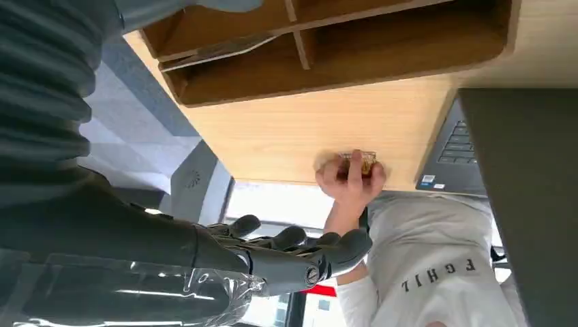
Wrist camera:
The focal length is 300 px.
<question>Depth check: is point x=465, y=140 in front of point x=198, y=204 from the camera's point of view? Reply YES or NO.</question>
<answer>YES</answer>
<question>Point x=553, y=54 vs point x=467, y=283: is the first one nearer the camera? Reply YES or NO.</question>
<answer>YES</answer>
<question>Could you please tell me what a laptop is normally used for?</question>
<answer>Computing, such as typing and browsing.</answer>
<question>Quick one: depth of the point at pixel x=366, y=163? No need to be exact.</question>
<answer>507 mm</answer>
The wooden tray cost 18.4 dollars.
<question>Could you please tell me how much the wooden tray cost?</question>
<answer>18.4 dollars.</answer>
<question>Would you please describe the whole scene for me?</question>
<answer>A person in a white top sits at a light wooden table, holding a small item on its surface. A laptop and a brown wooden tray with compartments are also on the table. A dark robotic arm and hand reach in from the left.</answer>
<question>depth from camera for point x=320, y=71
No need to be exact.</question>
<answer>174 mm</answer>
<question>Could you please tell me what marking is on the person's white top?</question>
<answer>It has dark printed capital letters across it, which appear upside down in this view.</answer>
